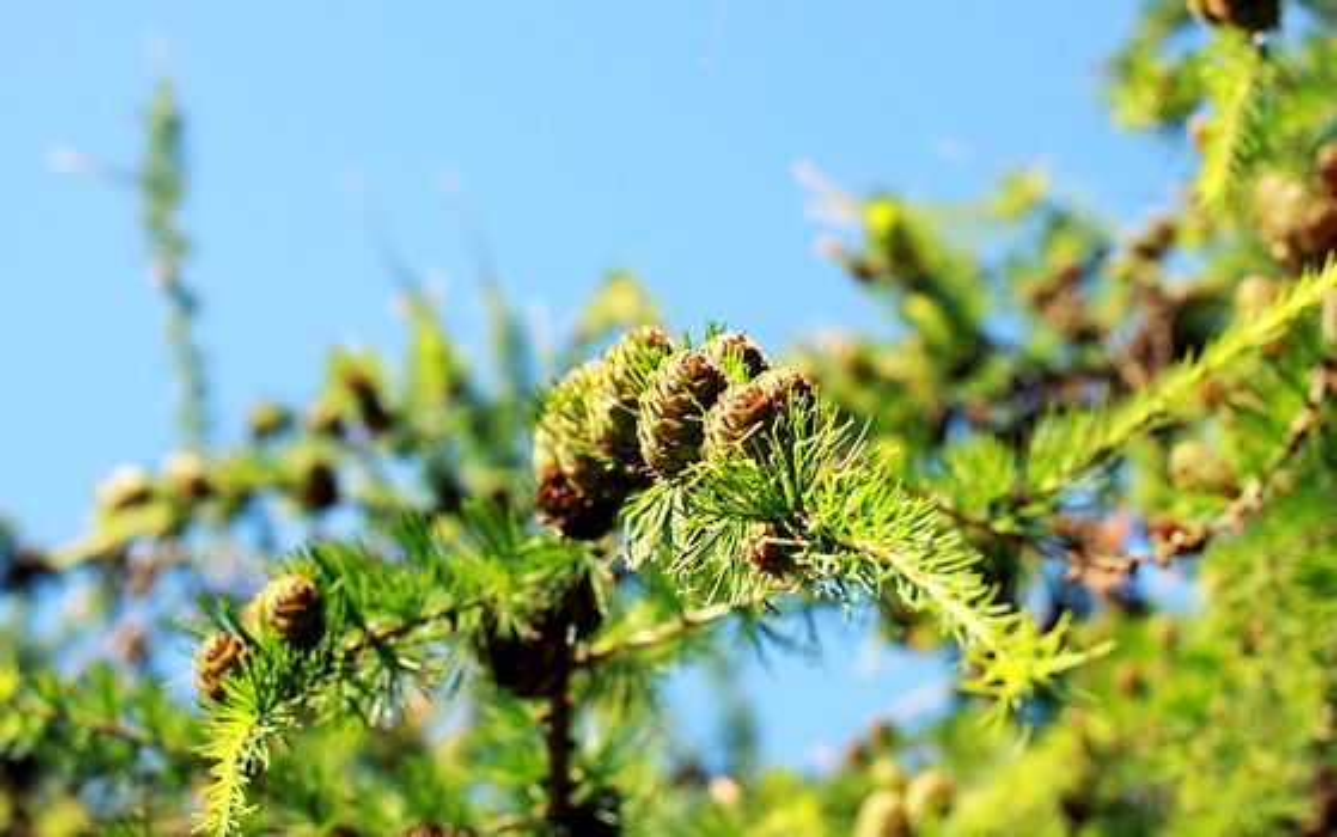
[request] From the image, estimate how long the pine cone located at <625, 395> really is.
A. 2 cm B. 3 cm C. 1 cm
[reply] B. 3 cm
[request] Estimate the physical length of the cluster of pine cones located at <651, 422> from the picture.
A. 12 cm B. 6 cm C. 45 cm D. 23 cm
[reply] B. 6 cm
